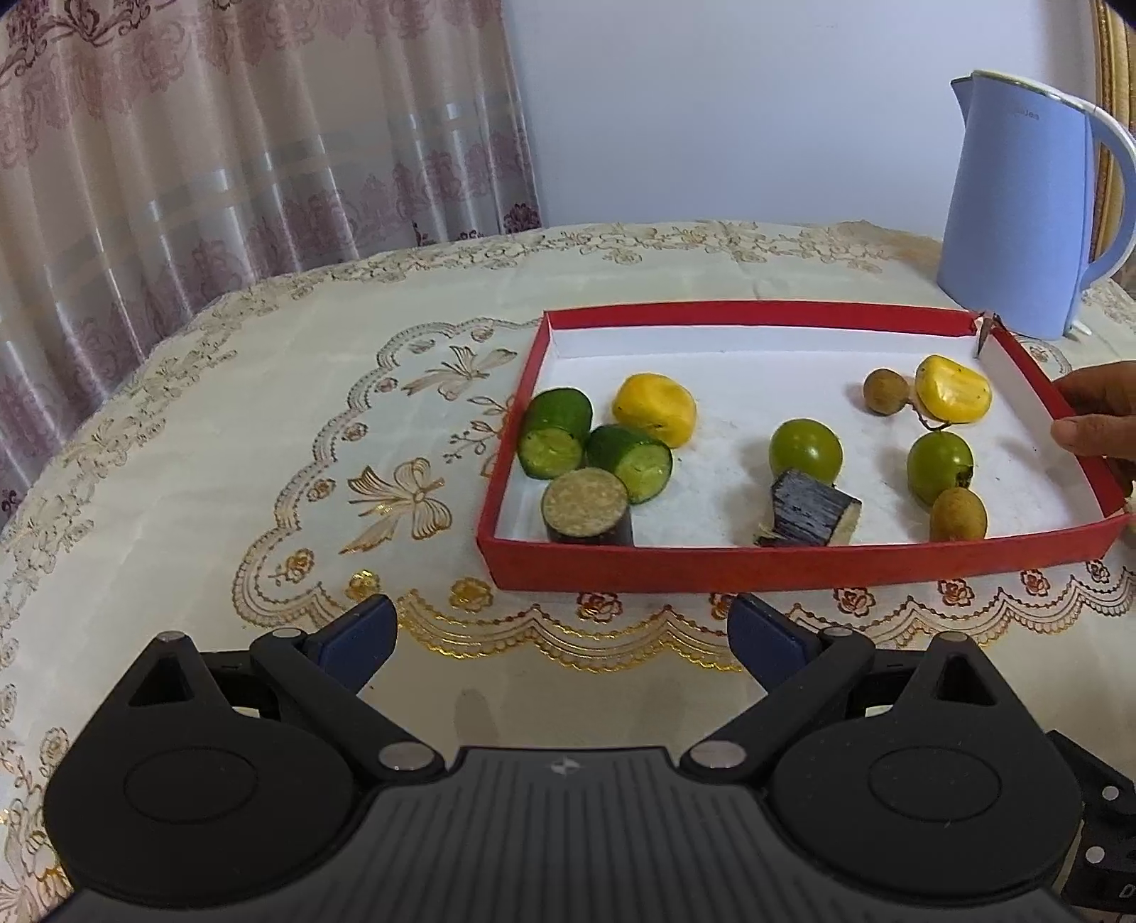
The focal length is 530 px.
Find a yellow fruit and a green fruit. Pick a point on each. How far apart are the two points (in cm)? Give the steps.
Yellow fruit: pixel (657, 405), depth ≈ 25.2 cm
Green fruit: pixel (806, 446), depth ≈ 21.0 cm
Gap in the image plane ≈ 6.2 cm
Depth gap = 25.2 − 21.0 = 4.2 cm
Straight-line distance = √(gap in the image plane² + depth gap²) = √(6.2² + 4.2²) = 7.5 cm
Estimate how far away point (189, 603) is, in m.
0.223
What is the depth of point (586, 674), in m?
0.184
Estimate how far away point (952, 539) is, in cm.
17.5
